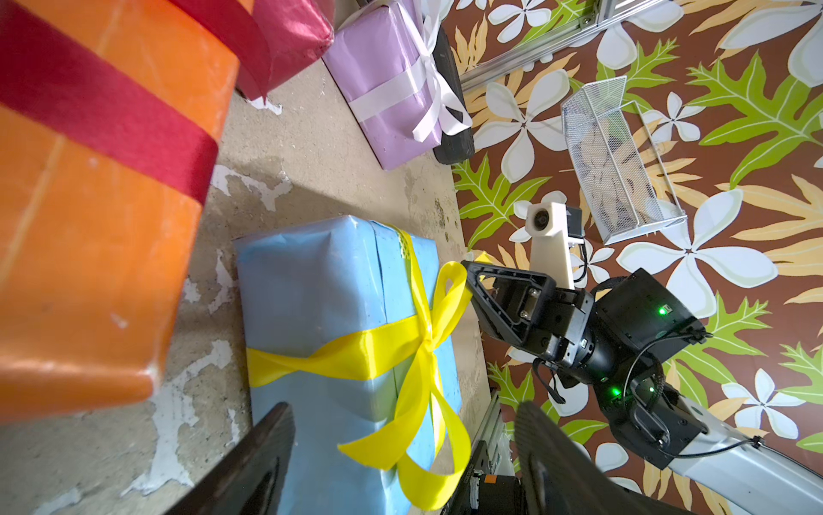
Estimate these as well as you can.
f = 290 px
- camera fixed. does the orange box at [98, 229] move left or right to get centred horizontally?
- Right
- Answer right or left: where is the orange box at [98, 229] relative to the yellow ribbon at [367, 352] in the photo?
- Left
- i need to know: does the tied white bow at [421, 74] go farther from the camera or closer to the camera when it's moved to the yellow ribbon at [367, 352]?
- Closer
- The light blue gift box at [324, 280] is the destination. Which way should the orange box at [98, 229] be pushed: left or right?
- Right
